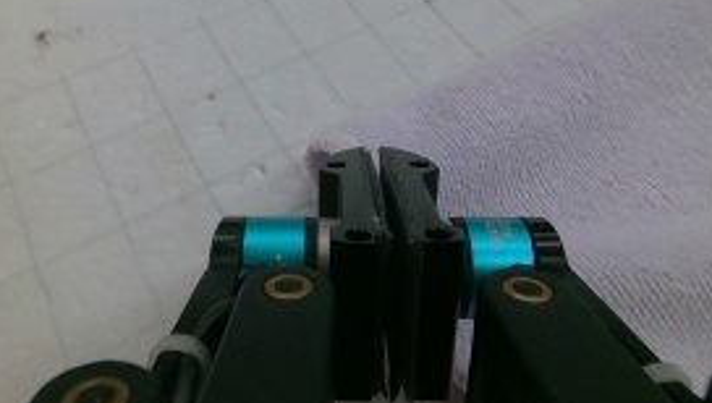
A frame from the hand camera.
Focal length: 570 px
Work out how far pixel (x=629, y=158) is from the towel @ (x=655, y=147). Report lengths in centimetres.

Straight line: 0.8cm.

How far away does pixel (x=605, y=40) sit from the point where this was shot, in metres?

It's 0.157m away.

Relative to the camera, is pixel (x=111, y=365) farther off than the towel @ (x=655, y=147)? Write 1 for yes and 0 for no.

0

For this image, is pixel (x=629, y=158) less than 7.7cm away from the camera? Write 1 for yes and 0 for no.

0

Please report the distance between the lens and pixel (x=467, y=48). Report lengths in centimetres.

That's 15.3cm.

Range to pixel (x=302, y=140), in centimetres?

Somewhere near 13.6cm.

